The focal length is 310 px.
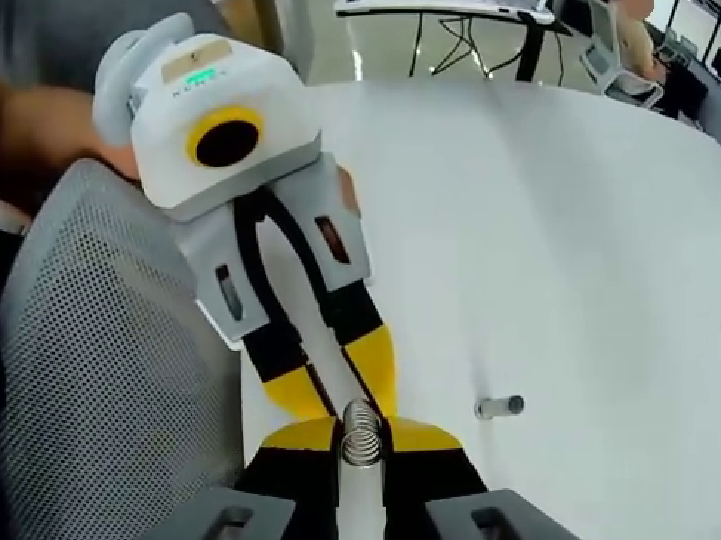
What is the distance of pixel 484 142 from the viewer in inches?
12.96

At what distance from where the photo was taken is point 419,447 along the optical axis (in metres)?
0.080

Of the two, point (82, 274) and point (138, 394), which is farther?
point (138, 394)

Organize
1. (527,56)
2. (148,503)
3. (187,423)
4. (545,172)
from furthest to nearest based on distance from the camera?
(527,56) → (545,172) → (187,423) → (148,503)

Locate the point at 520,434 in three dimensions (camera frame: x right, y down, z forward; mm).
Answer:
(122, 122, 190)

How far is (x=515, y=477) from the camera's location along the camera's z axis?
0.175 meters

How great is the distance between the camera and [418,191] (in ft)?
0.976

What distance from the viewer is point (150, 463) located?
15.3cm

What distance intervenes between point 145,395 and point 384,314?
0.192 meters

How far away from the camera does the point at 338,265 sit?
14.8cm

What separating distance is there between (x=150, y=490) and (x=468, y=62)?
240.2 centimetres

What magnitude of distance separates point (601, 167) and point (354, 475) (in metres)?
0.448

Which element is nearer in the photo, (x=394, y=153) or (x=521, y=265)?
(x=521, y=265)

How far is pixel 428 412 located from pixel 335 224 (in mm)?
150

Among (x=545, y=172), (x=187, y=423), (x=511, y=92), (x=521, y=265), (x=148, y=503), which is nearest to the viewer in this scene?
(x=148, y=503)

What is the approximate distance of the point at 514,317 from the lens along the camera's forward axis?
23.3 centimetres

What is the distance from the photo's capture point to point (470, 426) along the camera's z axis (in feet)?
0.649

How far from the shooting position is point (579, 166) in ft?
1.017

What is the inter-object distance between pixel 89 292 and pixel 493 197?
1.147 ft

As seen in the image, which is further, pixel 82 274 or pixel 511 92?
pixel 511 92

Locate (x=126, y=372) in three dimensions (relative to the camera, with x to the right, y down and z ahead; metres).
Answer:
(-0.158, 0.068, 0.160)

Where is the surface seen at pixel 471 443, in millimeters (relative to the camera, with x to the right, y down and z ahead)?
(82, 124, 192)

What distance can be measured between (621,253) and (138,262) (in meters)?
0.445
